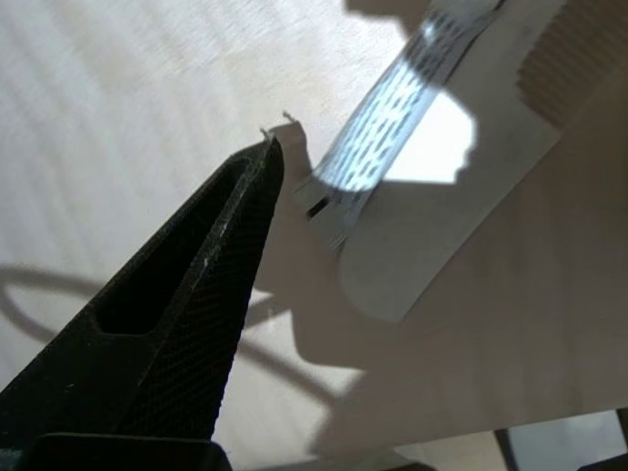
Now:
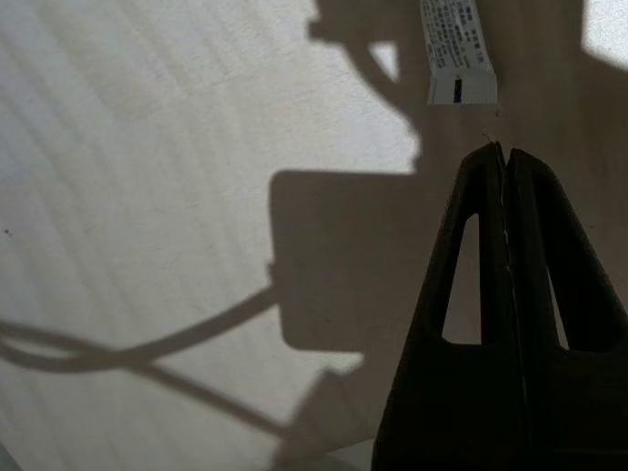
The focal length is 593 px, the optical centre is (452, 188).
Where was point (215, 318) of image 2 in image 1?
hidden
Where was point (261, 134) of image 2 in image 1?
[260, 121]
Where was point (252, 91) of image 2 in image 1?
[252, 72]
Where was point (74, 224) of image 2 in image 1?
[56, 199]
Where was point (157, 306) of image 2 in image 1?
hidden
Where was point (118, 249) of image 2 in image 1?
[102, 230]
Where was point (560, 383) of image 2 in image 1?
on the gripper
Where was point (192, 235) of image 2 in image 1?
hidden
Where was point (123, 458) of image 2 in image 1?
hidden
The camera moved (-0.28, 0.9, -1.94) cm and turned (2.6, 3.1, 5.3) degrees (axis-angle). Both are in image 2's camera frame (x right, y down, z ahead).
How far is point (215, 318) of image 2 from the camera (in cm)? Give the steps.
Match in image 1: hidden, so can't triangulate
Depth by eye ≈ 16.9 cm
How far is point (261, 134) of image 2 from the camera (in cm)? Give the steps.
Match in image 1: (260, 121)
Lens distortion: small
Without the rotation = (260, 121) rotated by (-2.6, -3.1, -5.3) degrees = (220, 167)
Shift in x = 220 − 261 = -41 px
Pixels from centre = 220 − 452 = -232 px
Depth = (focal length × move right − pixels from centre × move ahead) / shift = (593 × (-0.28) − (-232) × (-1.94)) / (-41) = (-166.04 − 450.08) / (-41) = -616.12 / (-41) = 15.0 cm
